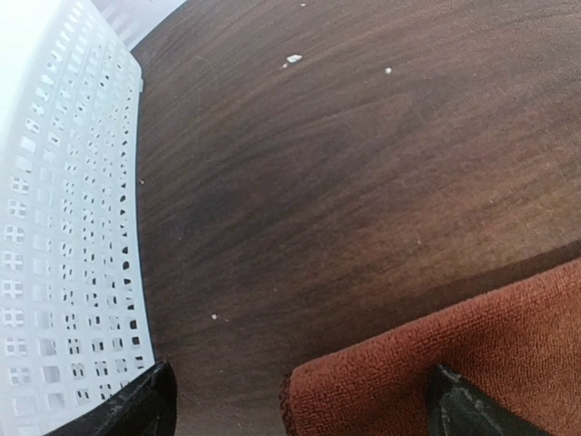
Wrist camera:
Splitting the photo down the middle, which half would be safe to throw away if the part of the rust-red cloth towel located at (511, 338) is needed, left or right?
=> left
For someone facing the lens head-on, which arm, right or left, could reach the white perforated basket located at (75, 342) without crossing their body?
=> right
